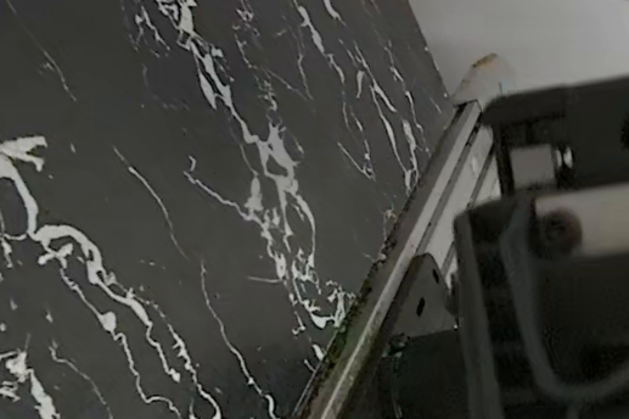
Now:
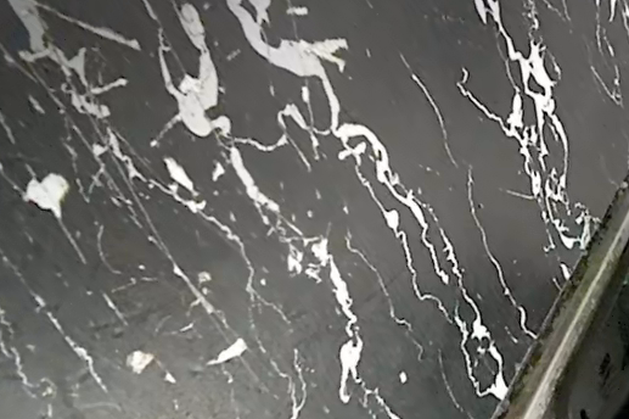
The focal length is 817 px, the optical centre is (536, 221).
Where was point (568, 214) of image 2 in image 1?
[319, 294]
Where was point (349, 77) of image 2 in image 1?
[49, 175]
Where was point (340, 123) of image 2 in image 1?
[38, 226]
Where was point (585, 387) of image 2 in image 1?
out of view
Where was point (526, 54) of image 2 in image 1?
[263, 136]
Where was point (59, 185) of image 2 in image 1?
out of view
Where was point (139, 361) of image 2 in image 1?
out of view
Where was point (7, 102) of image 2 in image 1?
out of view
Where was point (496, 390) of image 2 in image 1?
out of view
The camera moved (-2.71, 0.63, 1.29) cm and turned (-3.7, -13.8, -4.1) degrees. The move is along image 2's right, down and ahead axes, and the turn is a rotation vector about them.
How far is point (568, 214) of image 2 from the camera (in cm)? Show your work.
In image 1: (319, 294)
Lens distortion: small
Without the rotation = (319, 294) rotated by (3.7, 13.8, 4.1) degrees = (518, 231)
Shift in x = 518 − 568 = -50 px
Pixels from centre = 518 − 536 = -18 px
Depth = (focal length × move right − pixels from centre × move ahead) ÷ shift = (817 × (-2.71) − (-18) × 1.29) ÷ (-50) = (-2214.07 − (-23.22)) ÷ (-50) = -2190.85 ÷ (-50) = 43.8 cm
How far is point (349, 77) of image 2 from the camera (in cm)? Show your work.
In image 1: (49, 175)
Lens distortion: small, but non-square pixels can throw off triangulation
Estimated depth ≈ 31.9 cm
